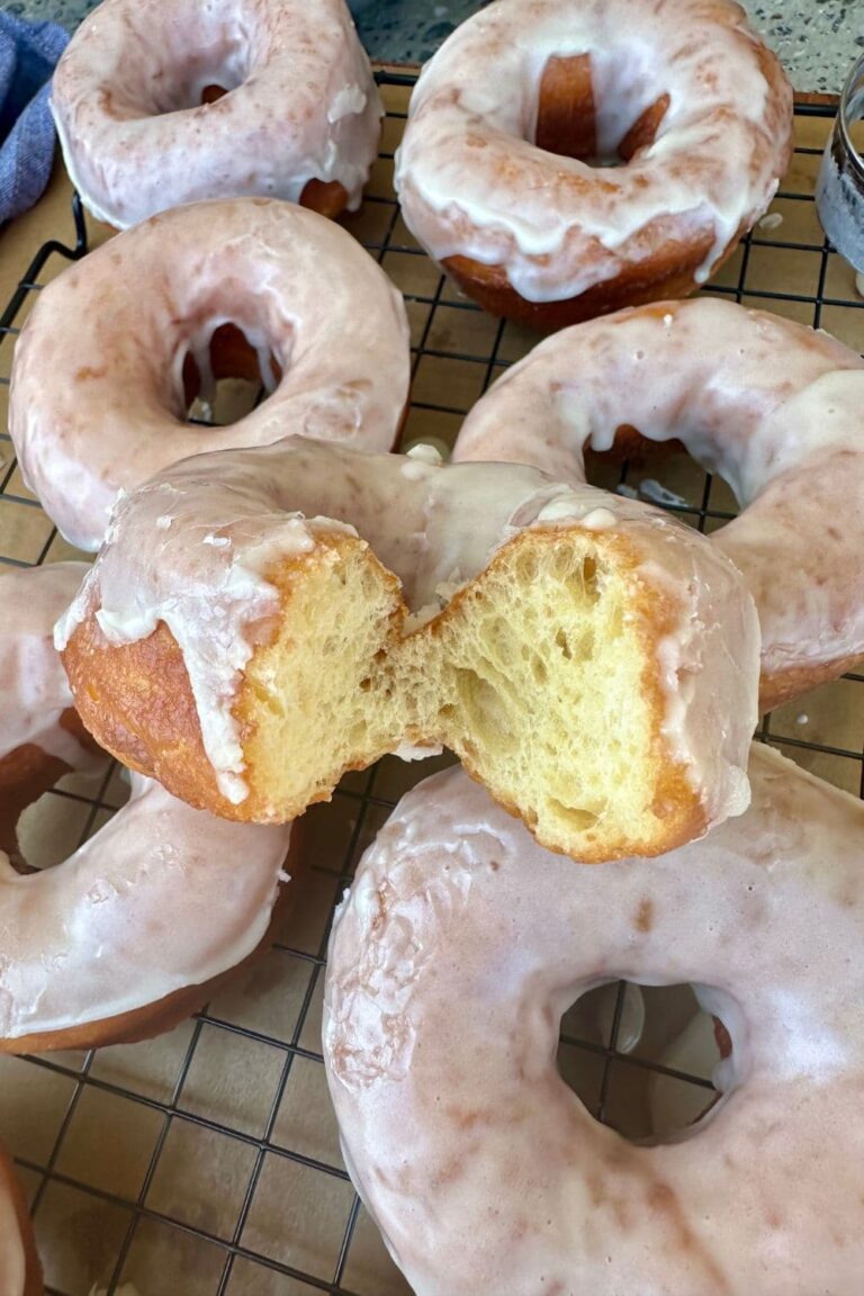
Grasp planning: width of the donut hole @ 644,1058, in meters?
0.026 m
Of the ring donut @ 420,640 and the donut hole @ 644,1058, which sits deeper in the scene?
the donut hole
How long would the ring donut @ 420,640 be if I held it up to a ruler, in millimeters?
85 mm
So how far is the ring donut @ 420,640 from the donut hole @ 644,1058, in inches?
3.6 in
